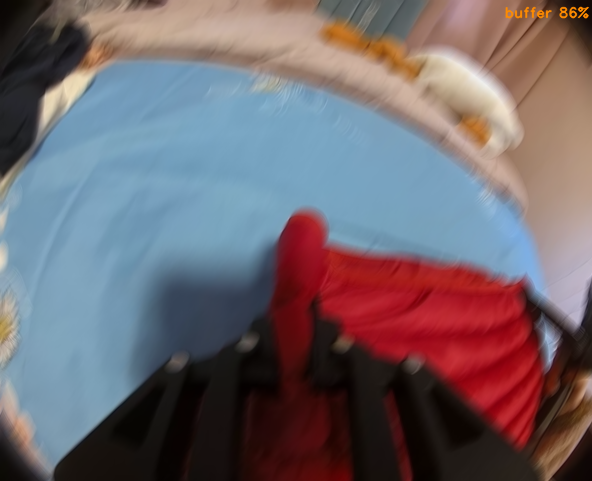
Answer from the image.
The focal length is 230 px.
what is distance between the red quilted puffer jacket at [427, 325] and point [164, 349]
About 19.9 cm.
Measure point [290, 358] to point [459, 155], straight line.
Roughly 65.3 cm.
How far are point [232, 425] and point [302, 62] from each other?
Roughly 50.0 cm.
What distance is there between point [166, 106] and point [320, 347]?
Looks like 31.2 cm.
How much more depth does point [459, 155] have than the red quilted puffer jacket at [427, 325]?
Approximately 31.3 cm.
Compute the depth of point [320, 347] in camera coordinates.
About 7.6 cm.
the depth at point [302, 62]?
Depth: 34.8 cm.
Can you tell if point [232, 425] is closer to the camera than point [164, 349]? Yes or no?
Yes.
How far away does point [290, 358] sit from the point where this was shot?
Close to 7.6 cm.
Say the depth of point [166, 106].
Point [166, 106] sits about 22.3 cm away.
